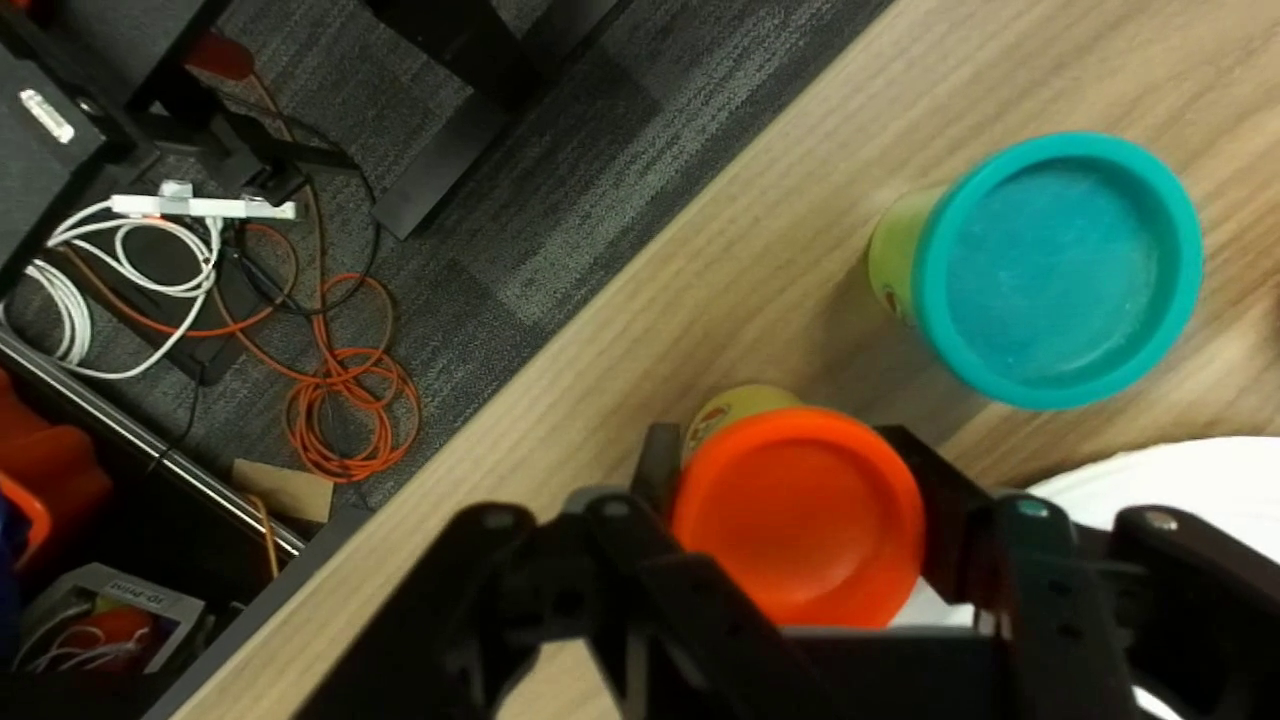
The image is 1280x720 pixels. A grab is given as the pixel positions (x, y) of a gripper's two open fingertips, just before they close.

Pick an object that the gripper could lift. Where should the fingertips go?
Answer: [[945, 422], [1027, 91]]

